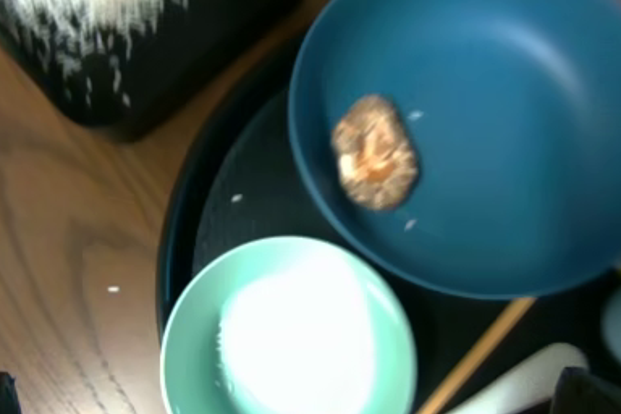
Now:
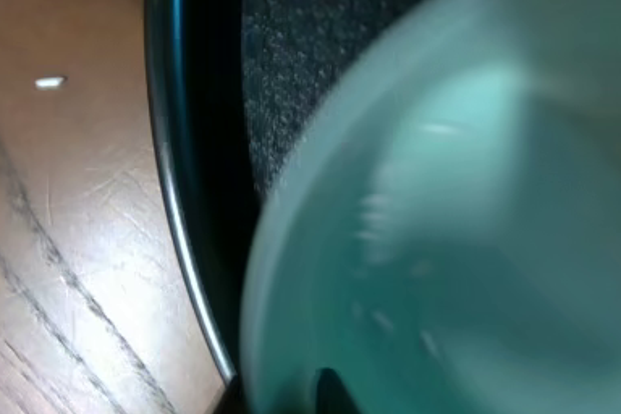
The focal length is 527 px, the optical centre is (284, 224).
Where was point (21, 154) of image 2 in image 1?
[97, 319]
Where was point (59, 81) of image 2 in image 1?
[117, 288]
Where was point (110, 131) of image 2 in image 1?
[137, 309]
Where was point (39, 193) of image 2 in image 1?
[103, 336]
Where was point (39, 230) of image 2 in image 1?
[100, 353]
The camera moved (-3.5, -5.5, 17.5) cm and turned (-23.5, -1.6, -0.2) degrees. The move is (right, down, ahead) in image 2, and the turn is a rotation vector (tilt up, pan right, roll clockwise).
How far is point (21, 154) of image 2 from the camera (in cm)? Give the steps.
In image 1: (97, 319)
Lens distortion: small
With the camera's turn undone = (97, 319) rotated by (23.5, 1.6, 0.2) degrees = (112, 99)
Shift in x = 112 - 21 = 91 px
Pixels from centre = 112 - 284 = -172 px
Depth = (focal length * move right - pixels from centre * move ahead) / shift = (527 * (-3.5) - (-172) * 17.5) / 91 = (-1844.5 - (-3010)) / 91 = 1165.5 / 91 = 12.8 cm
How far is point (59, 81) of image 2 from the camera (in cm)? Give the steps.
In image 1: (117, 288)
Lens distortion: small
With the camera's turn undone = (117, 288) rotated by (23.5, 1.6, 0.2) degrees = (128, 67)
Shift in x = 128 - 59 = 69 px
Pixels from centre = 128 - 284 = -156 px
Depth = (focal length * move right - pixels from centre * move ahead) / shift = (527 * (-3.5) - (-156) * 17.5) / 69 = (-1844.5 - (-2730)) / 69 = 885.5 / 69 = 12.8 cm
